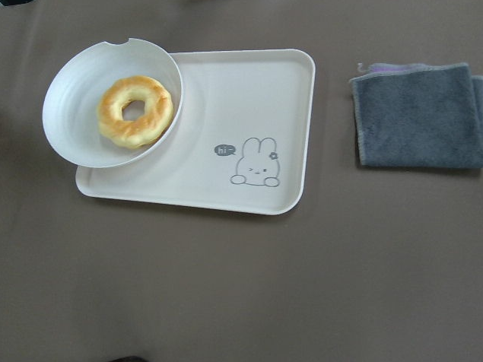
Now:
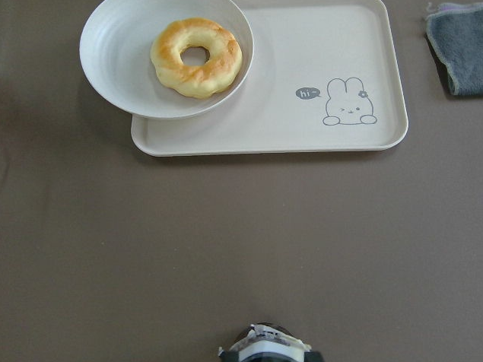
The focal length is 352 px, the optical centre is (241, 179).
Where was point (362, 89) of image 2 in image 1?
[274, 150]
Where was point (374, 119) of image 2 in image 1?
[277, 182]
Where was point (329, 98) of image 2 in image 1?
[242, 157]
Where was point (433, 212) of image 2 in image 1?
[306, 283]
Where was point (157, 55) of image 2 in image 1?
[99, 110]
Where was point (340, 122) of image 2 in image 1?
[245, 182]
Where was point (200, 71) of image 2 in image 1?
[129, 127]
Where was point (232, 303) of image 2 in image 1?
[119, 333]
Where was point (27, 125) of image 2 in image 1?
[14, 157]
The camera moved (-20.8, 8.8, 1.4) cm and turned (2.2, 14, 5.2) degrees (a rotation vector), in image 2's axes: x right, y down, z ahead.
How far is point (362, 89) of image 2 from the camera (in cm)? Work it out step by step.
In image 1: (274, 150)
Lens distortion: small
With the camera's turn undone = (274, 150) rotated by (-2.2, -14, -5.2) degrees = (185, 164)
Parallax in x = 185 - 362 = -177 px
Pixels from centre = 185 - 241 = -56 px
Depth = (focal length · move right - pixels from centre · move ahead) / parallax = (352 · (-20.8) - (-56) · 1.4) / (-177) = (-7321.6 - (-78.4)) / (-177) = -7243.2 / (-177) = 40.9 cm
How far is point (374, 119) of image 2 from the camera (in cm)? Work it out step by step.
In image 1: (277, 182)
Lens distortion: small
With the camera's turn undone = (277, 182) rotated by (-2.2, -14, -5.2) degrees = (191, 196)
Parallax in x = 191 - 374 = -183 px
Pixels from centre = 191 - 241 = -50 px
Depth = (focal length · move right - pixels from centre · move ahead) / parallax = (352 · (-20.8) - (-50) · 1.4) / (-183) = (-7321.6 - (-70)) / (-183) = -7251.6 / (-183) = 39.6 cm
